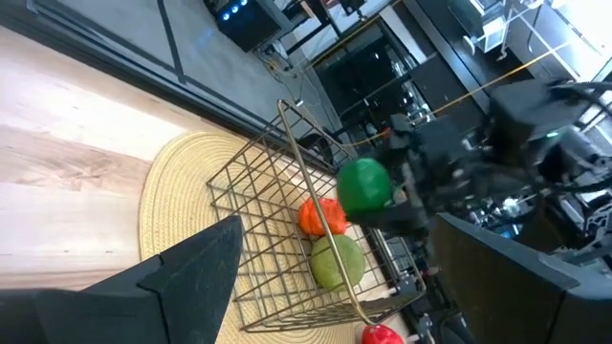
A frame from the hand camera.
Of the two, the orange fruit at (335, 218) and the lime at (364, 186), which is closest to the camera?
the lime
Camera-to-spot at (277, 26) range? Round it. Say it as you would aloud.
two hundred eighty-six centimetres
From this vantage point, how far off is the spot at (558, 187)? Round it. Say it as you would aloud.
thirty-two centimetres
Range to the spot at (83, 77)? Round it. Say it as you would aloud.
twenty-six centimetres
